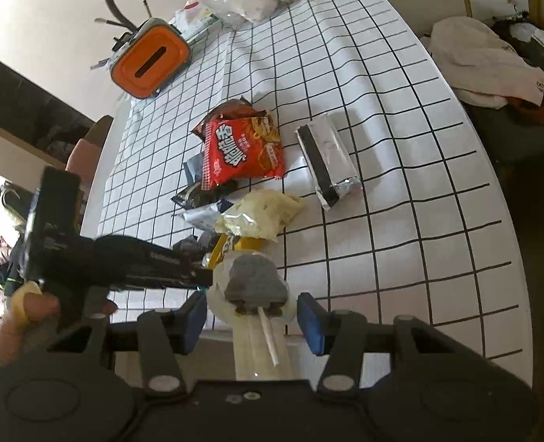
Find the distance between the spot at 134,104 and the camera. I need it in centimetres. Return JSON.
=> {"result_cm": 69.8}
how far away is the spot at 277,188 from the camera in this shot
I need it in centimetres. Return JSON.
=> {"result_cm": 34.9}
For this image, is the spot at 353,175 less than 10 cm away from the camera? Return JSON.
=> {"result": false}
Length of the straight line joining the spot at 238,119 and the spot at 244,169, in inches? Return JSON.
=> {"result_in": 2.7}
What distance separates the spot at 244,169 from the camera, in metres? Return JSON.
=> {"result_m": 0.345}
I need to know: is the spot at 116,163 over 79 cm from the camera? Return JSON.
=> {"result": false}
